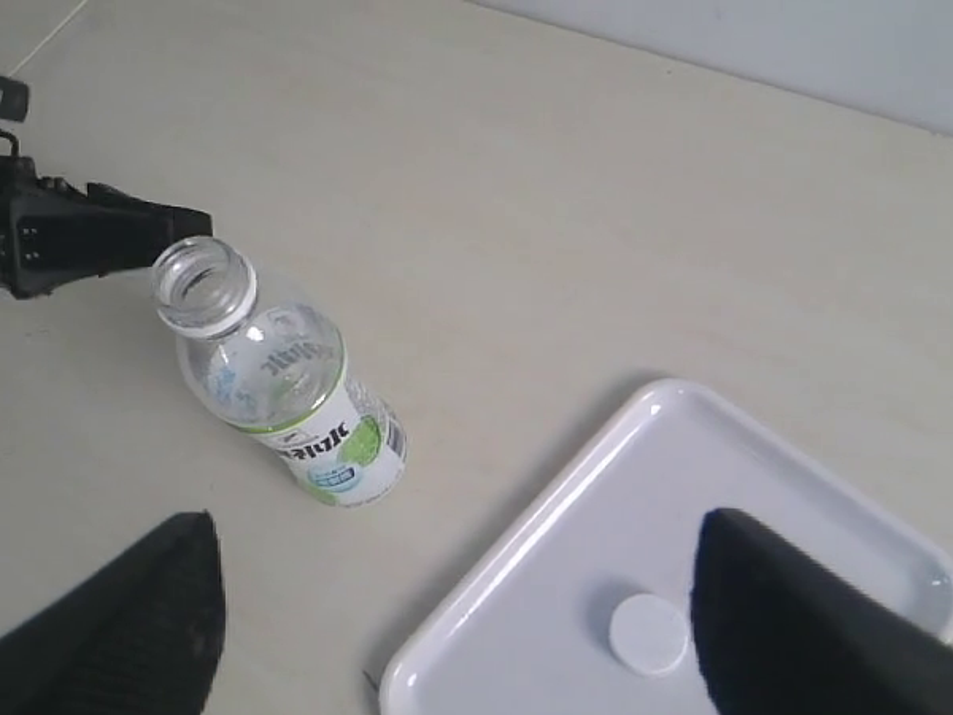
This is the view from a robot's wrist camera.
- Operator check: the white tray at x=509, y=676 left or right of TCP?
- Right
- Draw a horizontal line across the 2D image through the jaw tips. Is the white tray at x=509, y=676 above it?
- No
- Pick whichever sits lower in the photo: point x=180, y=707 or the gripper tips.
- Point x=180, y=707
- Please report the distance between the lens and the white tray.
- 17 in
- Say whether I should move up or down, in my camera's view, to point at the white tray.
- Down
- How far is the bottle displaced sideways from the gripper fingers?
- Left: 3 in
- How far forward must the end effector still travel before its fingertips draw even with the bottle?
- 9 in
